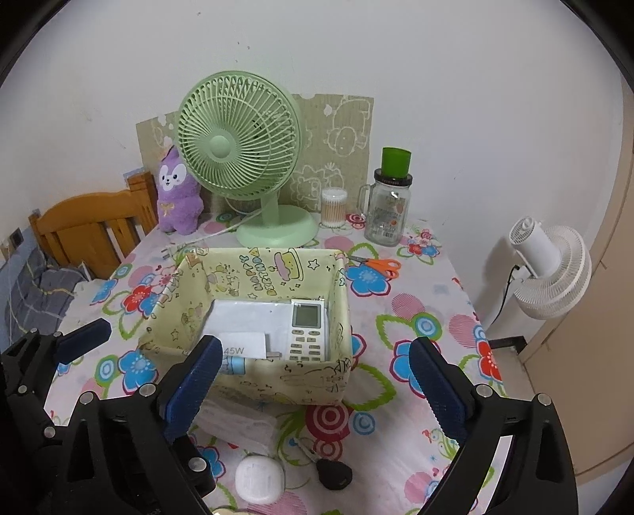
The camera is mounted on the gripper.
**What's the camera depth reading for point (184, 182), in cm? Number only.**
46.2

**Is point (306, 118) more than 100 cm from where the picture was taken? Write 1 for yes and 0 for no.**
0

**Point (445, 259) or point (227, 137): which one is nearer the camera?**
point (227, 137)

**Checking: how far is point (458, 126) from my camera right now, in cm? Number only.**
42.6

